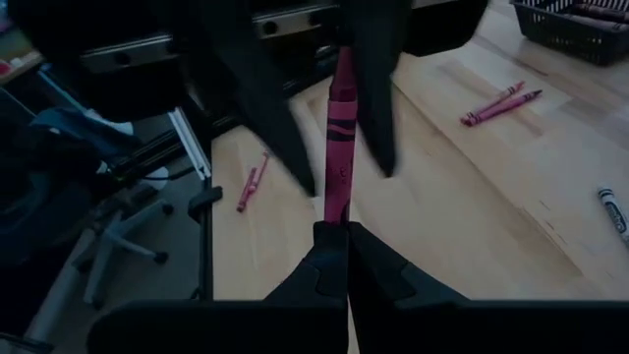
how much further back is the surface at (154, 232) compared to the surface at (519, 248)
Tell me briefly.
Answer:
Roughly 65.4 inches farther from the camera.
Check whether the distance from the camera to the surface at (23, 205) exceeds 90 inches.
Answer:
No
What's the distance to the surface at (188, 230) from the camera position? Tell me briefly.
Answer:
Close to 71.6 inches.
